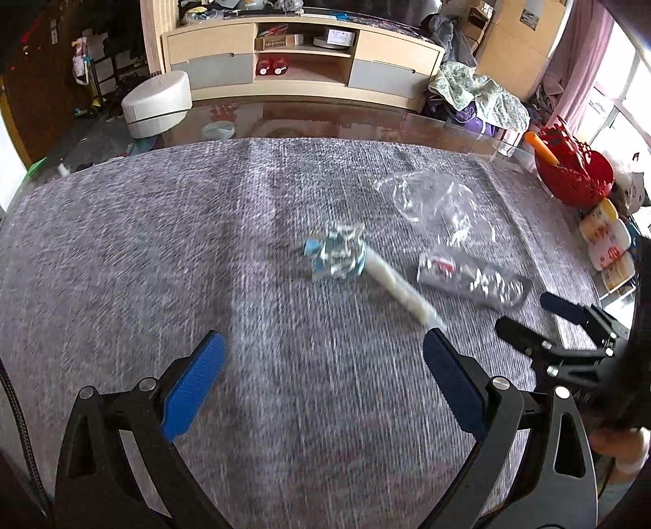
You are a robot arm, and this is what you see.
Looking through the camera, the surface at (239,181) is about 212 millimetres away.
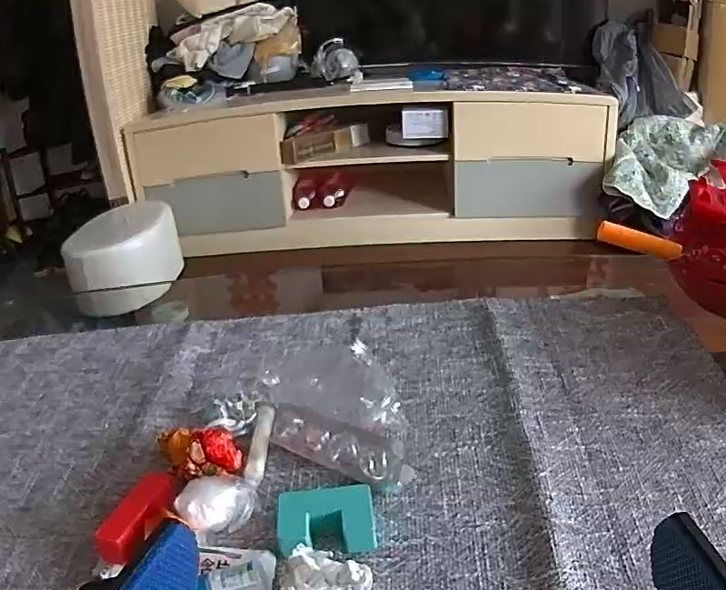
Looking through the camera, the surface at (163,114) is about 1664 millimetres away.
